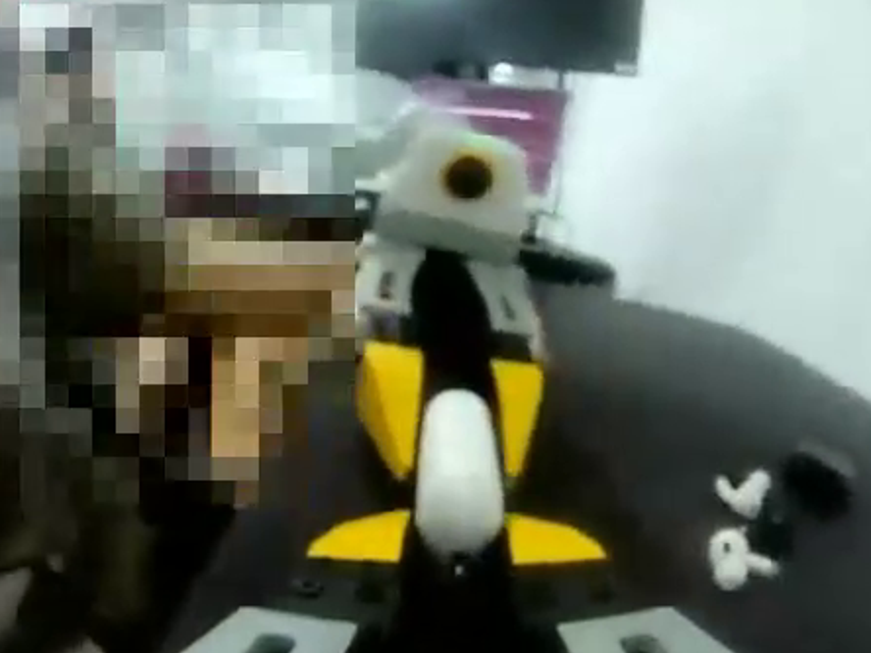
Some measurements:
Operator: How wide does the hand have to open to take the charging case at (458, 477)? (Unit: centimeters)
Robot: Roughly 2.3 centimeters.
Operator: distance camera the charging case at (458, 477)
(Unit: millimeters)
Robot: Roughly 105 millimeters.
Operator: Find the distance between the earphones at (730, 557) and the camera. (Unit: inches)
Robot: Roughly 4.1 inches.
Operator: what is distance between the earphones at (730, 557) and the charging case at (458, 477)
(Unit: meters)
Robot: Roughly 0.103 meters.
